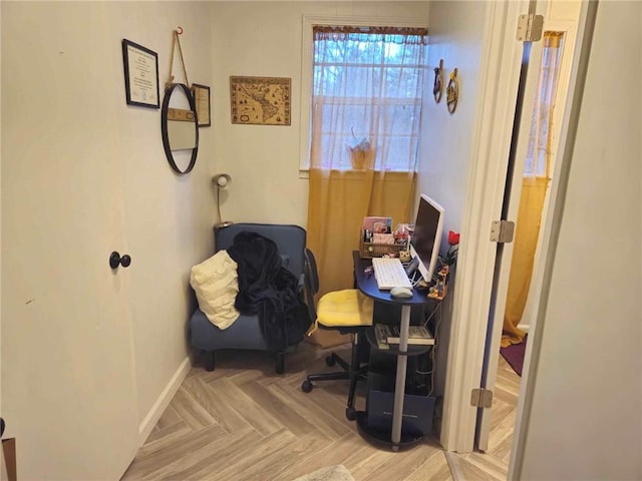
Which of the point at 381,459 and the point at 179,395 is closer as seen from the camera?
the point at 381,459

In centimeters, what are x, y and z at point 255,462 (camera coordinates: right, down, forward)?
(-31, 104, 200)

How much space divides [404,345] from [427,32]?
2159mm

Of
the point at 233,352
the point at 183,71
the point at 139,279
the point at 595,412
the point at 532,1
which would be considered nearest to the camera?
the point at 595,412

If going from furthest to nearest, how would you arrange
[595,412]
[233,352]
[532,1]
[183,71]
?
[233,352], [183,71], [532,1], [595,412]

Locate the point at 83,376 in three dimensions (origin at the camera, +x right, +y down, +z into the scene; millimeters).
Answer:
(-813, 466, 1466)

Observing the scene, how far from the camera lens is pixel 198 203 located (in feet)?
9.21

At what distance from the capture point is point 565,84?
8.98ft

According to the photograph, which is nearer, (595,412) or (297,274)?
(595,412)

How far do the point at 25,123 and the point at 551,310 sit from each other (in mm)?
1390

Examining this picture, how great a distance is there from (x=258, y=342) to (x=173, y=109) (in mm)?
1415

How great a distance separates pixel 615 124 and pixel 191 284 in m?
2.28

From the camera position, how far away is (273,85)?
304cm

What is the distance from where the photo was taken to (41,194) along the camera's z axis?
1.19m

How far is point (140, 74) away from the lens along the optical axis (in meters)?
1.89

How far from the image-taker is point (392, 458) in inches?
80.0

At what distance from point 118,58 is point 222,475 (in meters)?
1.83

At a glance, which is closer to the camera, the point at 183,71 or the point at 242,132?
the point at 183,71

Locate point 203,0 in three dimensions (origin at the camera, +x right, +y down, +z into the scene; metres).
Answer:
(-0.76, -1.55, 2.76)

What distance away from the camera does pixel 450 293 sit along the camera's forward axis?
2037mm

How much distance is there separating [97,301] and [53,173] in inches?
19.5

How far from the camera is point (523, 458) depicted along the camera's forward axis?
1.14m

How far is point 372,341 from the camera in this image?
206 cm
